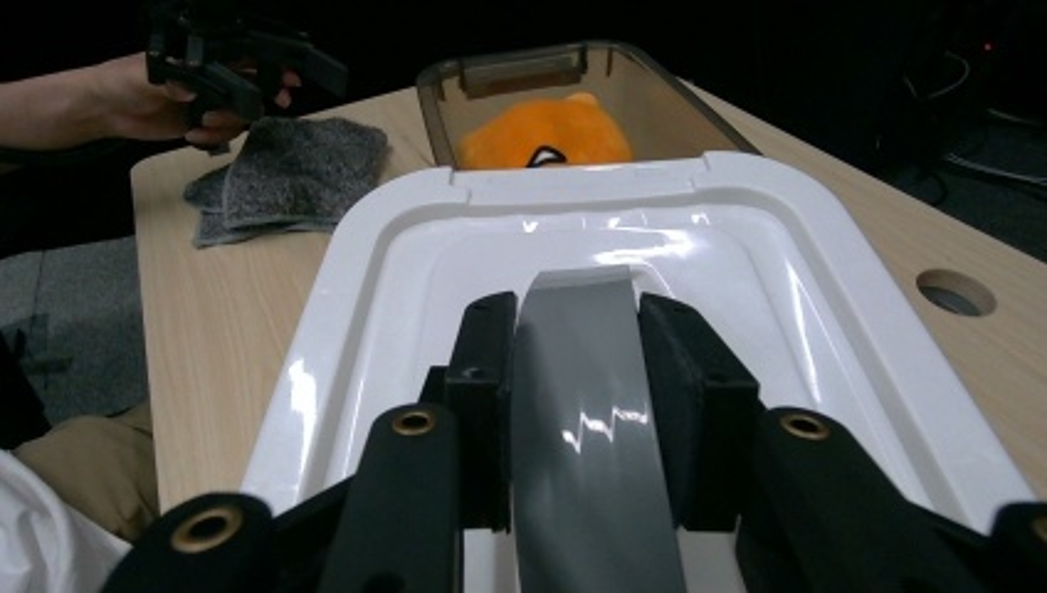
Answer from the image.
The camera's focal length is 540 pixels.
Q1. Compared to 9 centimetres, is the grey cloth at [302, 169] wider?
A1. yes

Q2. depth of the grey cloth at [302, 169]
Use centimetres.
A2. Roughly 47.5 centimetres.

